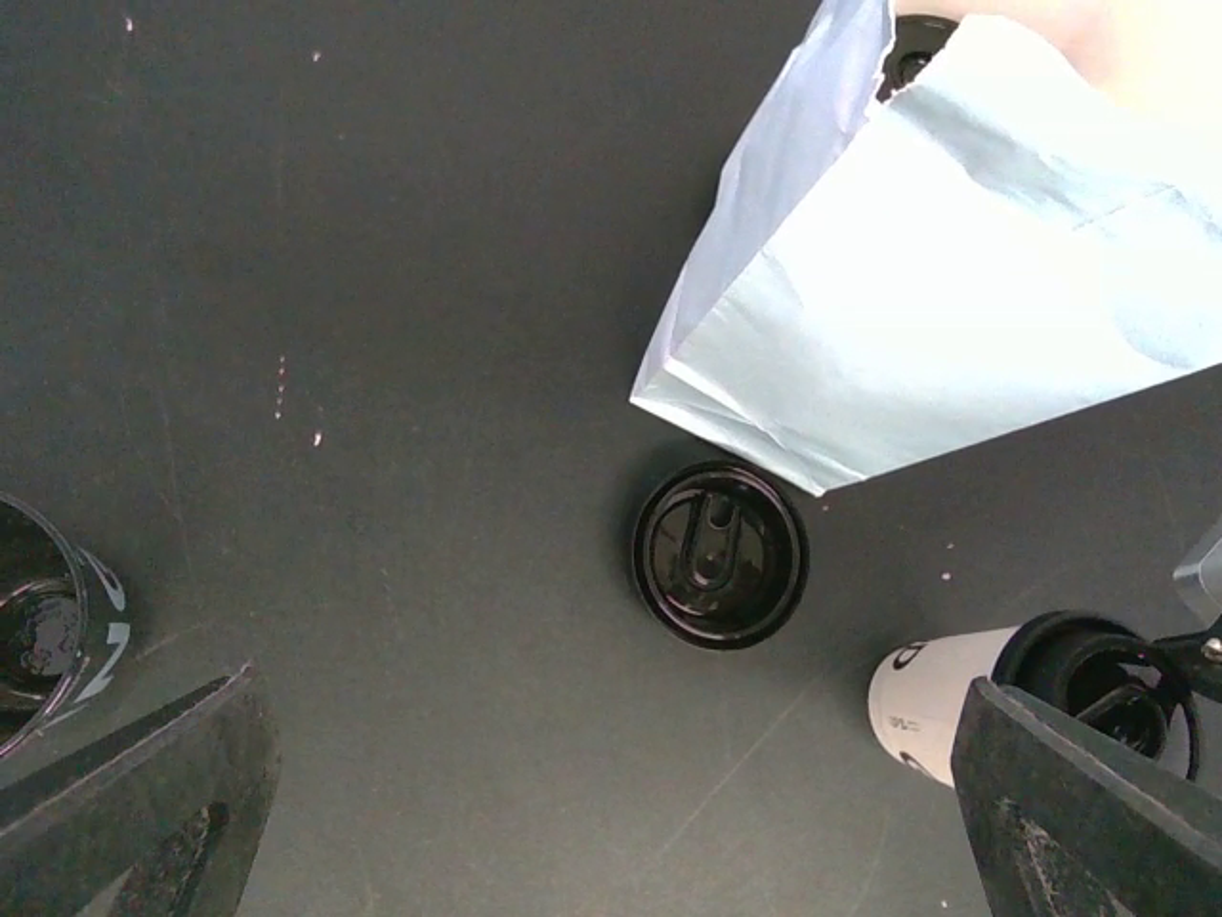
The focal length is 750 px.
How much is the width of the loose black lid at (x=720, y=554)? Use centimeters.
8.9

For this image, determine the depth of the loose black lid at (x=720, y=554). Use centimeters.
37.4

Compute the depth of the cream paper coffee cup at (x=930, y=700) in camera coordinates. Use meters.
0.322

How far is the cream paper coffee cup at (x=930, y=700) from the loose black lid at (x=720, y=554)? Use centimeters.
11.4

